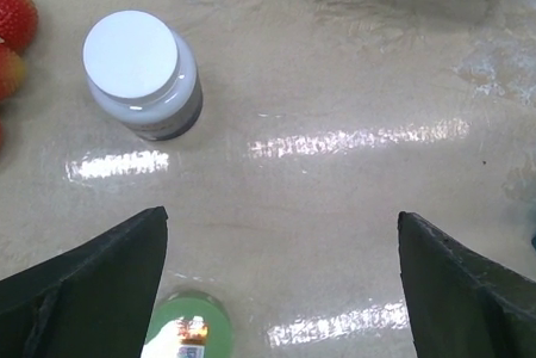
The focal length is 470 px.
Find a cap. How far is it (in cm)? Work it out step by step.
Location: (130, 45)
Endpoints: (83, 54), (178, 54)
Size in the image = 178 - 83 = 95 px
Actual size ~ 3.8 cm
Depth = focal length * actual size / size in the image = 470 * 3.8 / 95 = 18.8 cm
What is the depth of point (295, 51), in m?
0.297
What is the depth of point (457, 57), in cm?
31.3
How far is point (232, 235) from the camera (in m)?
0.275
